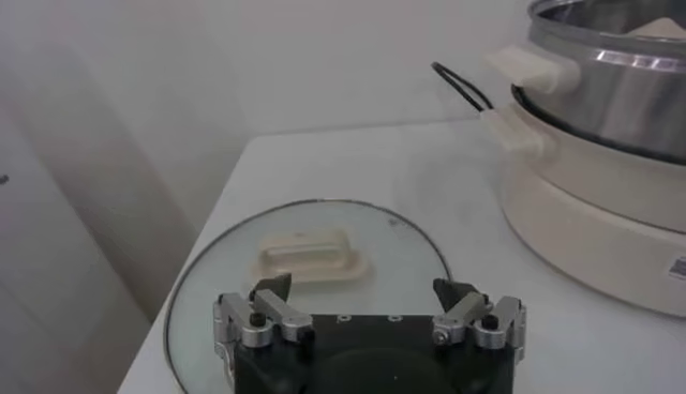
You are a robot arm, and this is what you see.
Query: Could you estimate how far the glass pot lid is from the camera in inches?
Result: Roughly 15.0 inches
